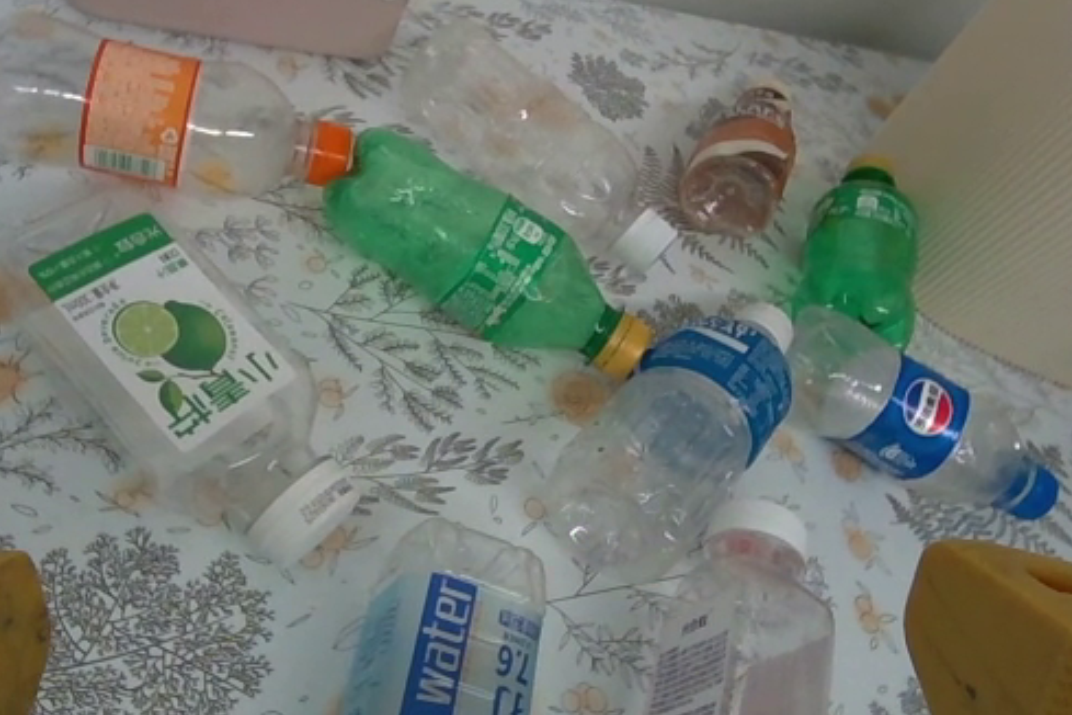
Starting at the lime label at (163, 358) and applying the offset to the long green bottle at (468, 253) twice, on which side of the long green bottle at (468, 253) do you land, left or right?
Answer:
right
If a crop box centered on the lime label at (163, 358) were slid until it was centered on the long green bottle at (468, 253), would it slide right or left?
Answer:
right
